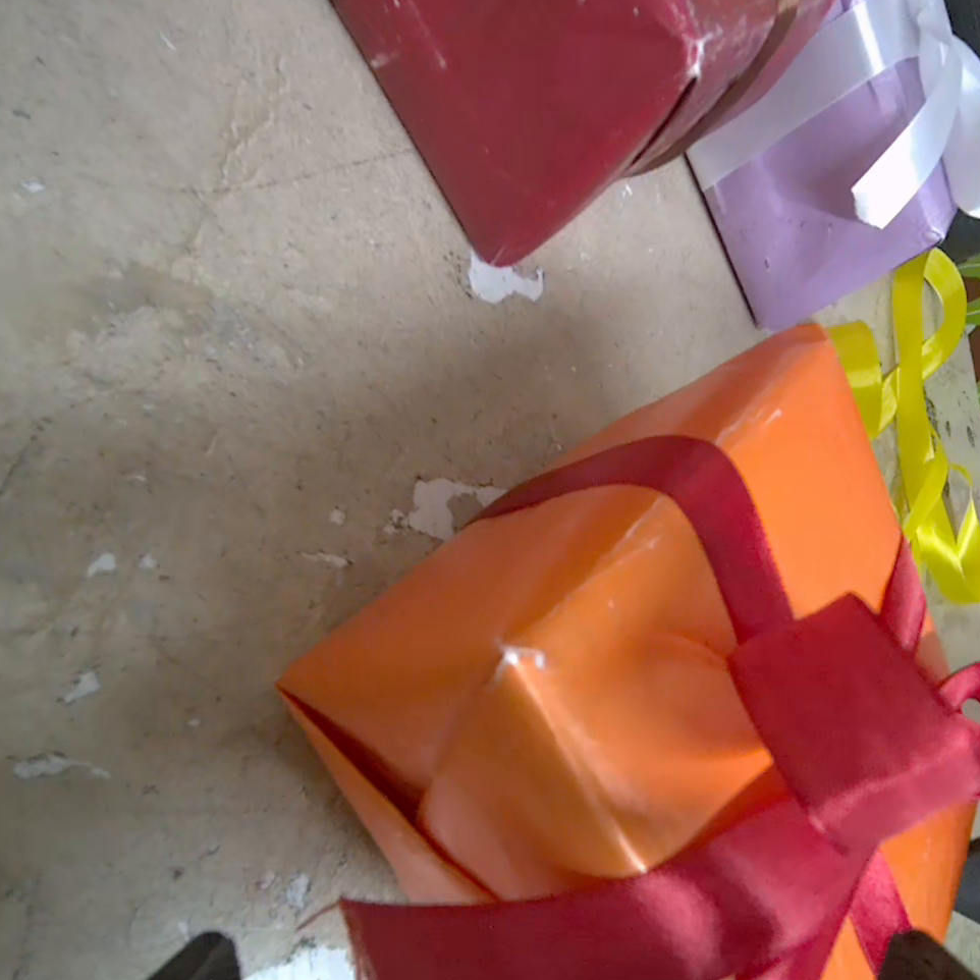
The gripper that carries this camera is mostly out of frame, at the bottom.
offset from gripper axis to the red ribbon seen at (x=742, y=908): right 2.5 cm, then up 0.4 cm
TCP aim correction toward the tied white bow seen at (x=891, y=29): right 11.2 cm, then up 14.3 cm
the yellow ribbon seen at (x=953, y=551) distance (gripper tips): 41.3 cm
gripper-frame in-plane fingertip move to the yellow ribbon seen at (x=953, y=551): right 23.8 cm, then down 8.6 cm
